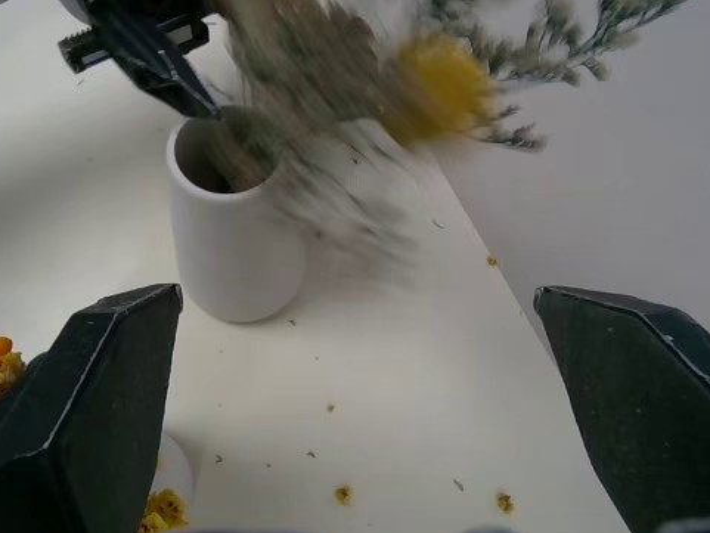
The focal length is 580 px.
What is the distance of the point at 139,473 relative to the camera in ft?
0.261

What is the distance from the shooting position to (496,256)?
41.8 cm

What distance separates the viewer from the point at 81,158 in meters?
0.395

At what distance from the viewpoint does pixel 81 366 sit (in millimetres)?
65

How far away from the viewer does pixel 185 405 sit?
1.119 feet

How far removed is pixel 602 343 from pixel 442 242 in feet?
1.082

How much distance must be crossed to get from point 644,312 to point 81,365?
7.0 centimetres

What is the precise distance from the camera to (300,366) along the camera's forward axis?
1.191ft

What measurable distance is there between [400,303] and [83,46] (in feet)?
0.802

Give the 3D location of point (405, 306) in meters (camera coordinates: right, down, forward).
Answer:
(0.033, 0.026, 0.391)

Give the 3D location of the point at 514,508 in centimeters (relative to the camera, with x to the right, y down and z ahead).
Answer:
(9.3, 14.1, 35.2)

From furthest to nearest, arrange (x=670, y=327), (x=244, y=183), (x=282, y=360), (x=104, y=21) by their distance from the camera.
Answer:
(x=282, y=360)
(x=244, y=183)
(x=104, y=21)
(x=670, y=327)

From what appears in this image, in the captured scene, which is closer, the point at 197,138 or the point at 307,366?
the point at 197,138

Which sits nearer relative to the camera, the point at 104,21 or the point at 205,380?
the point at 104,21

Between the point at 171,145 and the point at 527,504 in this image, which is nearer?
the point at 171,145

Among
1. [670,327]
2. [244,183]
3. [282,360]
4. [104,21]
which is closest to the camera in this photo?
[670,327]

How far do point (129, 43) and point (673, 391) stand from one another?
0.210 meters

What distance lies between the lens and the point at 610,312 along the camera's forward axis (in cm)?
8.4

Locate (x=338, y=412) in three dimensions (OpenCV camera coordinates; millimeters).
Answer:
(-10, 88, 356)

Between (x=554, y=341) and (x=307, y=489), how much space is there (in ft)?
0.869

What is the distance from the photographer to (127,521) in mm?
74

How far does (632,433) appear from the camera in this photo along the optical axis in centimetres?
8.0

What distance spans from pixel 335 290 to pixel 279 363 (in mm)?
61
